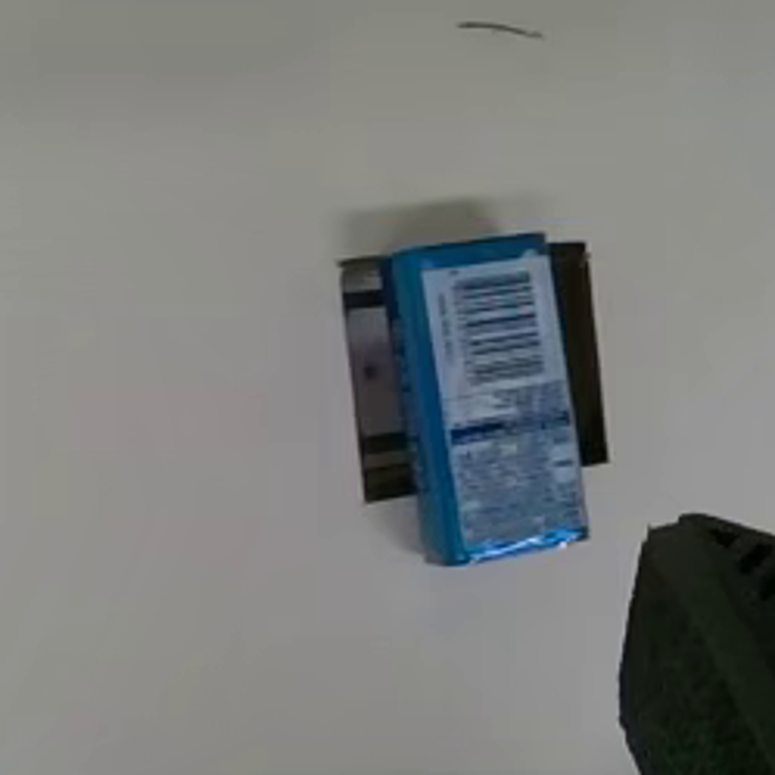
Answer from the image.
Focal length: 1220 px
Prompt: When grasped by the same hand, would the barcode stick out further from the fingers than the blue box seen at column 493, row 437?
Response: no

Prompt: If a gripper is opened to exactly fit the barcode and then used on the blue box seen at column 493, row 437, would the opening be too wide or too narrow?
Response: too narrow

